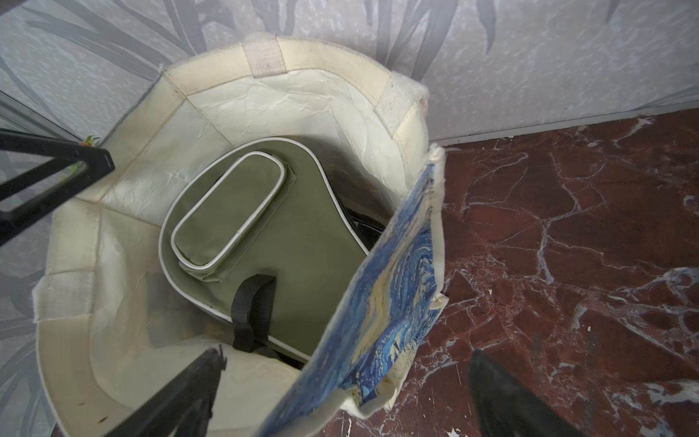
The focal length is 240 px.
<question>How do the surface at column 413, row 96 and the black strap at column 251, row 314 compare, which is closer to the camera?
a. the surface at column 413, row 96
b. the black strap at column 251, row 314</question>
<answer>a. the surface at column 413, row 96</answer>
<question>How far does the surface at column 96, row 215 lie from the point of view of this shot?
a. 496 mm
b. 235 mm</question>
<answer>b. 235 mm</answer>
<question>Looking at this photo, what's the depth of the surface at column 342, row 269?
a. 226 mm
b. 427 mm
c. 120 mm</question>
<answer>a. 226 mm</answer>
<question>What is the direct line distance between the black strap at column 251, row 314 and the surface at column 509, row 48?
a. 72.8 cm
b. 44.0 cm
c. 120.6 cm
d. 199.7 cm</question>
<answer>b. 44.0 cm</answer>
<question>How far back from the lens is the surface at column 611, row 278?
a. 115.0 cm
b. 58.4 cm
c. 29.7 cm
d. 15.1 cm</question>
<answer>c. 29.7 cm</answer>
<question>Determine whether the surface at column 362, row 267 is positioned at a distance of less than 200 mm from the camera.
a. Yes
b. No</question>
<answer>a. Yes</answer>
